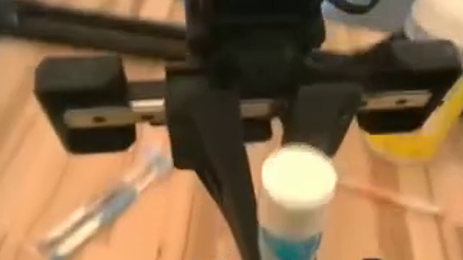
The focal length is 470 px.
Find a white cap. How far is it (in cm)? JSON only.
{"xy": [298, 170], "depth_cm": 13.9}
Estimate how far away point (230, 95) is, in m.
0.189
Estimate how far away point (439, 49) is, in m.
0.204
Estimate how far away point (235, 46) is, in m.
0.200
